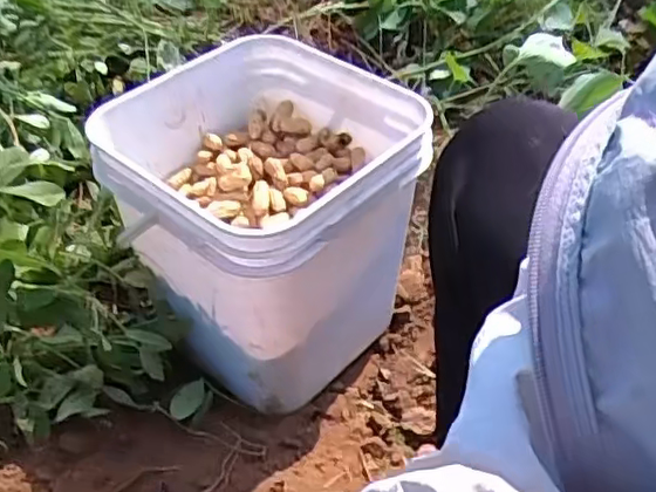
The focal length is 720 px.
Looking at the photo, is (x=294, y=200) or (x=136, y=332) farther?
(x=294, y=200)

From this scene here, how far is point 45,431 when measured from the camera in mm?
656

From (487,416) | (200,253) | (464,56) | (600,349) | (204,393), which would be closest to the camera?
(600,349)

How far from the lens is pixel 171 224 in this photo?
0.588 m

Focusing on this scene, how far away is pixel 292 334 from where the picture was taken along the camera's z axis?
642mm

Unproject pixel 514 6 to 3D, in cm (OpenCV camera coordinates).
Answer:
(28.9, -37.1, 111.1)

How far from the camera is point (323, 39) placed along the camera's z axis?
116.2 centimetres

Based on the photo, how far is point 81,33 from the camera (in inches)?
39.82

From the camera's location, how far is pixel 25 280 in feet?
2.249

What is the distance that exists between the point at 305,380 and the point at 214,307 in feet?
0.480

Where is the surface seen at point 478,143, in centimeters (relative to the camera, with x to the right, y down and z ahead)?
(10.2, -6.9, 48.4)

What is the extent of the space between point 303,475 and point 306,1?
72.6cm

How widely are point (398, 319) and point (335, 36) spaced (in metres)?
0.543

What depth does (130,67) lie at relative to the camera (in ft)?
3.414

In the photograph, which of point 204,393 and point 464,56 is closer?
point 204,393

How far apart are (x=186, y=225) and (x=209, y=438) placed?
22.4 cm

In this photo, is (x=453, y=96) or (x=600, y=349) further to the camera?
(x=453, y=96)

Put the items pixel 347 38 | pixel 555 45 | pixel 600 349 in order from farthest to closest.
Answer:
pixel 347 38 → pixel 555 45 → pixel 600 349

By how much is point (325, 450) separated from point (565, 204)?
49.6cm

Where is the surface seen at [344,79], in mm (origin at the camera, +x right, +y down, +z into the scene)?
(17, -165, 710)

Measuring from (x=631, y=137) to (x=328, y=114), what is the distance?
522mm

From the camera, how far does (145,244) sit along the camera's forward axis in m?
0.665

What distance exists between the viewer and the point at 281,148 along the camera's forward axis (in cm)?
75.5
